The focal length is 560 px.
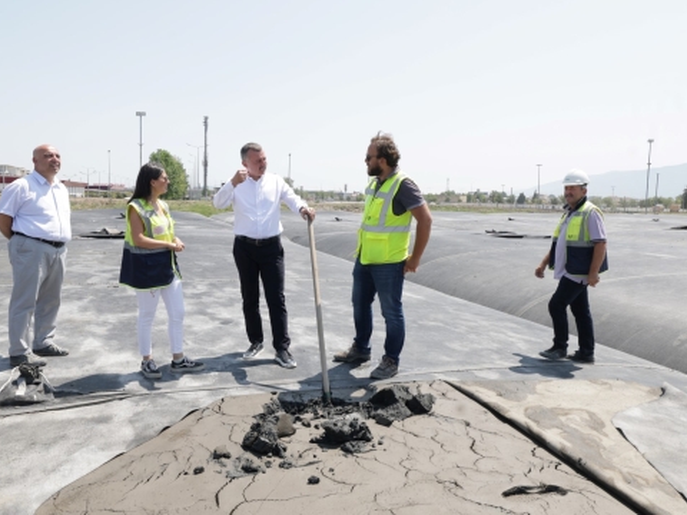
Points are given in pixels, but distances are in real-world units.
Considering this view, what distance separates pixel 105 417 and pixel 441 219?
88.5 ft

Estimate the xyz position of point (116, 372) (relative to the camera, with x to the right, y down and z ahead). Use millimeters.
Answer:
(-1659, 842, 4097)

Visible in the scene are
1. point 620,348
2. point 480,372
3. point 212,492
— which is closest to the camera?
point 212,492

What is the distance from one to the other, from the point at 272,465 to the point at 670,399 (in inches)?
112

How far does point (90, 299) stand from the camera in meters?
6.33

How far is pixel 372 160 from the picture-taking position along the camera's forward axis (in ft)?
13.8

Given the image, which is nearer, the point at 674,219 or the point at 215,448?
the point at 215,448

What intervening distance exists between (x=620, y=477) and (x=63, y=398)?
3278mm

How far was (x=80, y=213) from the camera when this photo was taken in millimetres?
25439

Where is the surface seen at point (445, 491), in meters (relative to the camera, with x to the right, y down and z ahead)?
(0.47, 1.08, 2.60)

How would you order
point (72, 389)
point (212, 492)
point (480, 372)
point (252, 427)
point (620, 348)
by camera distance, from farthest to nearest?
point (620, 348)
point (480, 372)
point (72, 389)
point (252, 427)
point (212, 492)

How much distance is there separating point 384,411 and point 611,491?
132 centimetres

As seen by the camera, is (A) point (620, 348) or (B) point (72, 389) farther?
(A) point (620, 348)

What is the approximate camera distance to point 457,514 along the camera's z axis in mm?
2403

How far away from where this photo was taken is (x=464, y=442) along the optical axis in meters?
3.13

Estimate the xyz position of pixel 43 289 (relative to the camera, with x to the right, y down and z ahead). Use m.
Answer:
(-2.41, 0.26, 4.50)

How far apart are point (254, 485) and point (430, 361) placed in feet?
7.88

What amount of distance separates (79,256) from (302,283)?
4304 millimetres

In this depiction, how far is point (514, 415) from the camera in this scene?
344 centimetres

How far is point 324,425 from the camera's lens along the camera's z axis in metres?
3.12

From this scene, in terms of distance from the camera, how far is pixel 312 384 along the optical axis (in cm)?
406

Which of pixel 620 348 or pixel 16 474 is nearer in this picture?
pixel 16 474

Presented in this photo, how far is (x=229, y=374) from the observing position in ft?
13.6
